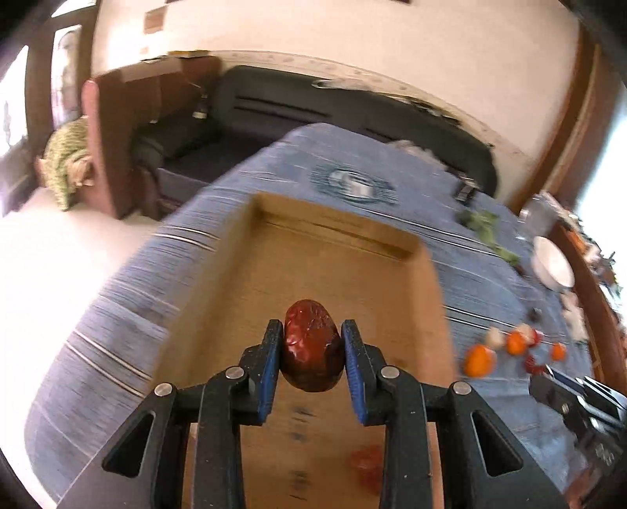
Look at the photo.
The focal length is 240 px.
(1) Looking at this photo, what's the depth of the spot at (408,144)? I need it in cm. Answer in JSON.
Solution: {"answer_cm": 95.9}
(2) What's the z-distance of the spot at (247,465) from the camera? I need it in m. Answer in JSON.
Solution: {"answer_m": 0.110}
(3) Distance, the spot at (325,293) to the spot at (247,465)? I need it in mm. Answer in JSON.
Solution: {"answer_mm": 160}
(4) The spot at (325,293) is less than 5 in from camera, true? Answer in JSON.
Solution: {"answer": false}
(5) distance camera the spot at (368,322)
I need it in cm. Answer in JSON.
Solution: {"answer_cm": 21.0}
